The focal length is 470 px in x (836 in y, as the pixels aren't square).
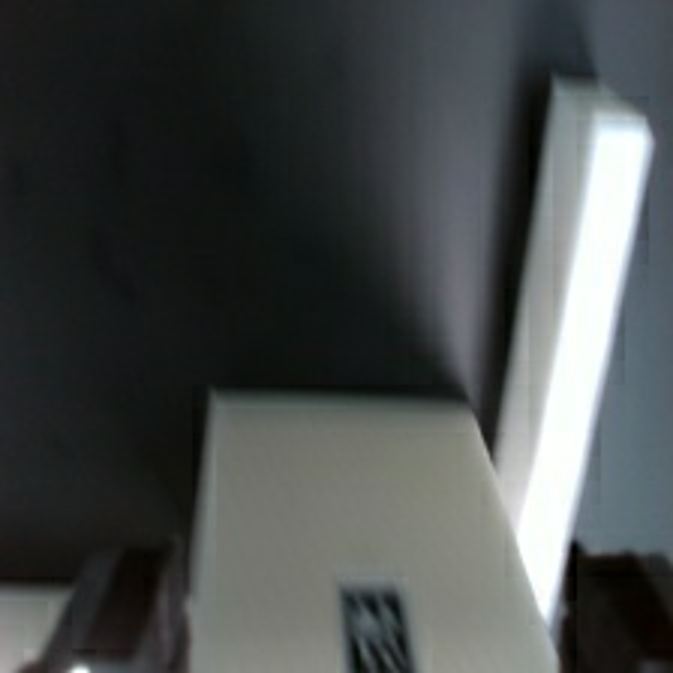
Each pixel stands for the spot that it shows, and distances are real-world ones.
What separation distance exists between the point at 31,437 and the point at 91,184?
7.6 cm

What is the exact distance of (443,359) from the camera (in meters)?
0.219

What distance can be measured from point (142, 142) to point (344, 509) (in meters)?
0.110

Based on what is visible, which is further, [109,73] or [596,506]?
[596,506]

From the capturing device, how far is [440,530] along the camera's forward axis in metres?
0.181

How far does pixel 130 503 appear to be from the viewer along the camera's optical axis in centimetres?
22.4

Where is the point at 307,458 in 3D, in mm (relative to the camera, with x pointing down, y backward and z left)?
(30, -196, 14)

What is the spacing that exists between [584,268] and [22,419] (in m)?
0.234

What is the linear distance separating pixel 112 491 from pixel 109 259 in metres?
0.066

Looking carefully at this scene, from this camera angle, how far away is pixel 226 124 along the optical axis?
18.2 centimetres

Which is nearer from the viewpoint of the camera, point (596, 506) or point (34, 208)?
point (34, 208)

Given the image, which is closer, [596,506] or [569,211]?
[569,211]

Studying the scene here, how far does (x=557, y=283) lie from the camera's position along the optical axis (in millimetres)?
187

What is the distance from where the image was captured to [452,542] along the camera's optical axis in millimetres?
178

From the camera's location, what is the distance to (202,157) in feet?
0.604

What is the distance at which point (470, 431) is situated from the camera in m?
0.217

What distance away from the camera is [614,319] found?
0.732 feet

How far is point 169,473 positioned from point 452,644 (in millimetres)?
136

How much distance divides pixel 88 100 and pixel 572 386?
7.72 inches

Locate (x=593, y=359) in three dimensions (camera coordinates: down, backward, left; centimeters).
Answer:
(0.6, -18.9, -10.0)

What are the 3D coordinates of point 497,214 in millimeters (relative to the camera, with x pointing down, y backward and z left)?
(-28, -203, -66)
